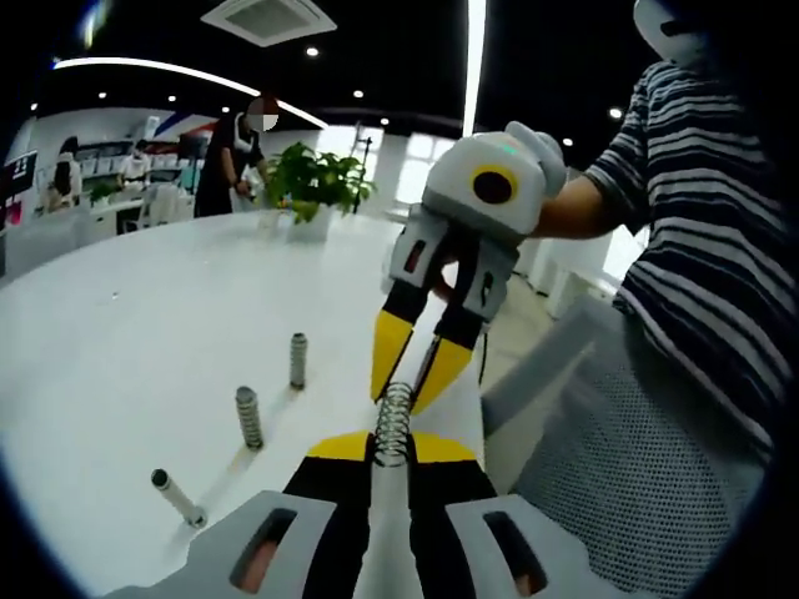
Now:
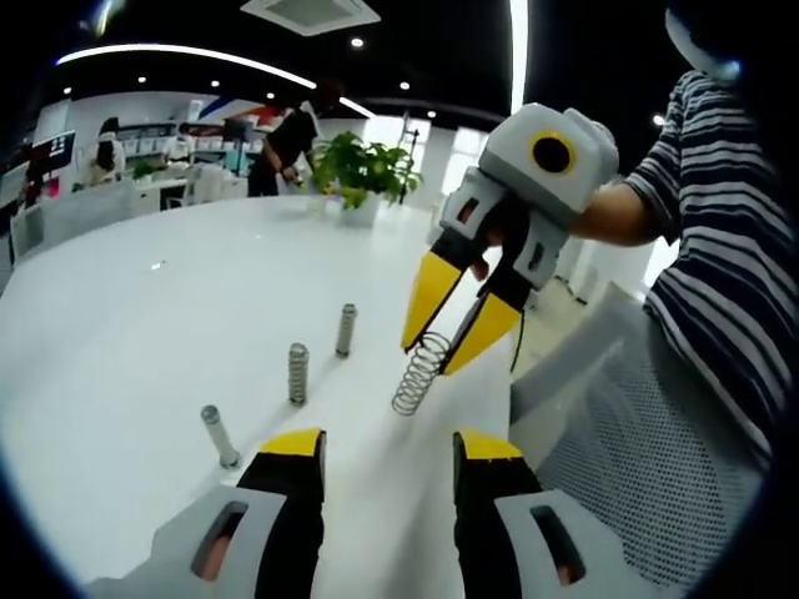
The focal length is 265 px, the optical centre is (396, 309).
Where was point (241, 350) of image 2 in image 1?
[195, 388]
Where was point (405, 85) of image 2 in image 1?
[358, 93]
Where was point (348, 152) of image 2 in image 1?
[299, 165]
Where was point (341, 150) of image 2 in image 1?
[291, 163]
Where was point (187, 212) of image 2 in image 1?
[142, 237]
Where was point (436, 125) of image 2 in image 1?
[389, 132]
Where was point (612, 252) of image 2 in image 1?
[570, 245]
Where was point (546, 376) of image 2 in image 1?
[518, 385]
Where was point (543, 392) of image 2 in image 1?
[517, 401]
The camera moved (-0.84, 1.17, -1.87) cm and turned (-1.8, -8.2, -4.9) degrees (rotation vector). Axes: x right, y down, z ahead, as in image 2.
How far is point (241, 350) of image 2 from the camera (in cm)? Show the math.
In image 1: (195, 388)
Lens distortion: too large to triangulate
Estimated depth ≈ 23.6 cm
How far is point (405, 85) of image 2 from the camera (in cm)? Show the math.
In image 1: (358, 93)
Lens distortion: too large to triangulate
Estimated depth ≈ 335.7 cm
